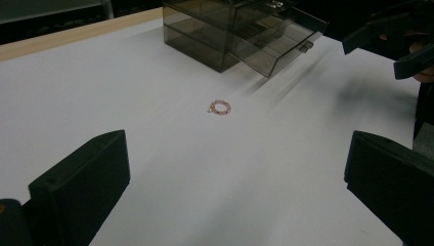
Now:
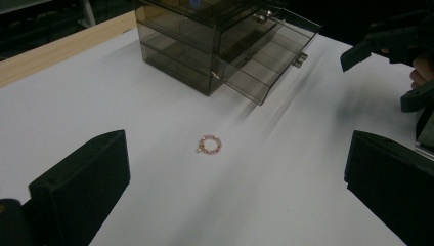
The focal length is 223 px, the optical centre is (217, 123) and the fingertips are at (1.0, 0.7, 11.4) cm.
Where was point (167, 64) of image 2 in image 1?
[186, 45]
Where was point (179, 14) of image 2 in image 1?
out of view
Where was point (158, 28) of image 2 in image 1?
[180, 9]
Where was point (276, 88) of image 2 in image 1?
[284, 71]
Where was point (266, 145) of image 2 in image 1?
[272, 113]
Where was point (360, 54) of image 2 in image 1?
[360, 38]
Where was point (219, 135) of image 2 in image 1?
[229, 101]
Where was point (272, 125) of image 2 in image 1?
[278, 99]
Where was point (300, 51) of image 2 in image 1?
[306, 39]
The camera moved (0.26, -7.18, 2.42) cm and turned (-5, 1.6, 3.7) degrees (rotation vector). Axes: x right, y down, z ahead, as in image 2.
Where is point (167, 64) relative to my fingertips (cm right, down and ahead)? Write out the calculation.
In image 1: (186, 45)
Lens distortion: small
Corrected for the turn = (186, 45) rotated by (5, -1.6, -3.7) degrees = (173, 24)
Disparity in y = 24 − 64 = -40 px
Pixels from centre = 24 − 123 = -99 px
Depth = (focal length × move down − pixels from centre × move ahead) / disparity = (223 × (-7.18) − (-99) × 2.42) / (-40) = (-1601.14 − (-239.58)) / (-40) = -1361.56 / (-40) = 34.0 cm
Right of the camera = (x − centre x) × depth / focal length = (167 − 217) × 34.0 / 223 = -7.6 cm
Down from the camera = (y − centre y) × depth / focal length = (64 − 123) × 34.0 / 223 = -9.0 cm
From the fingertips = (right, down, depth) − fingertips = (-7.6, -9.0, 34.0) − (1.0, 0.7, 11.4) = (-8.6, -9.7, 22.6) cm
Between the fingers? no
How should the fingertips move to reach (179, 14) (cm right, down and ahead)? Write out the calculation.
In image 1: out of view, so can't triangulate
Estimated depth ≈ 26.3 cm
Right of the camera = (x − centre x) × depth / focal length = (179 − 217) × 26.3 / 223 = -4.5 cm
Down from the camera = (y − centre y) × depth / focal length = (14 − 123) × 26.3 / 223 = -12.9 cm
From the fingertips = (right, down, depth) − fingertips = (-4.5, -12.9, 26.3) − (1.0, 0.7, 11.4) = (-5.5, -13.6, 14.9) cm
Between the fingers? no
